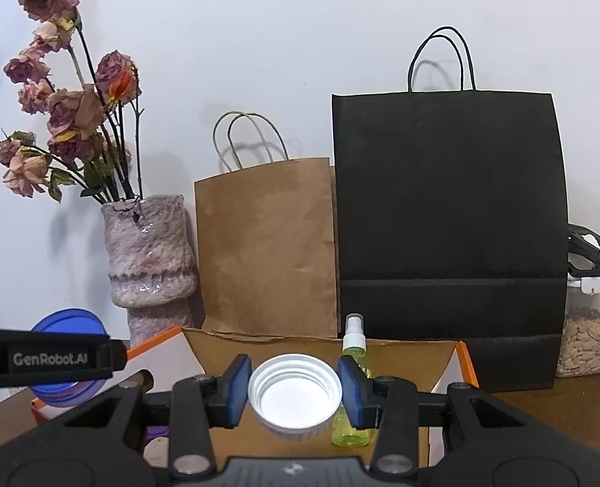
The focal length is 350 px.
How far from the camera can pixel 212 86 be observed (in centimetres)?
49.9

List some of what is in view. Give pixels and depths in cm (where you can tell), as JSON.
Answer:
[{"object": "green spray bottle", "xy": [355, 350]}, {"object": "white cap", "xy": [296, 395], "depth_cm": 11.8}]

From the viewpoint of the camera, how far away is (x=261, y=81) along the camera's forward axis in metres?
0.477

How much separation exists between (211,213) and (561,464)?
47.3cm

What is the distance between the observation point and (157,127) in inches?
21.02

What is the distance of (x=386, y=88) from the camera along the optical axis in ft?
1.404

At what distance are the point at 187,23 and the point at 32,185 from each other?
37.3 centimetres

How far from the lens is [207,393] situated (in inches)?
3.56

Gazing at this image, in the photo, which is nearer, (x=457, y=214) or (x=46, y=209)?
(x=457, y=214)

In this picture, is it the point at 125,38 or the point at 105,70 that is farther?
the point at 125,38

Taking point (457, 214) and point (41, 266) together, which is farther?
point (41, 266)

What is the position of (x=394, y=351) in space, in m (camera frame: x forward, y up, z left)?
(0.320, -0.105, -0.094)

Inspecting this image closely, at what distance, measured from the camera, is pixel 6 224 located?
2.346 feet

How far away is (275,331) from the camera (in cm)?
41.8

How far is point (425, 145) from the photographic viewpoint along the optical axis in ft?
1.083

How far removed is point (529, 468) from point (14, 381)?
0.458 ft

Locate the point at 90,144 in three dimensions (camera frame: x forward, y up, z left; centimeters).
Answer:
(36.6, 13.2, 26.1)

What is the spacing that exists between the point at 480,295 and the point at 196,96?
49.5 cm
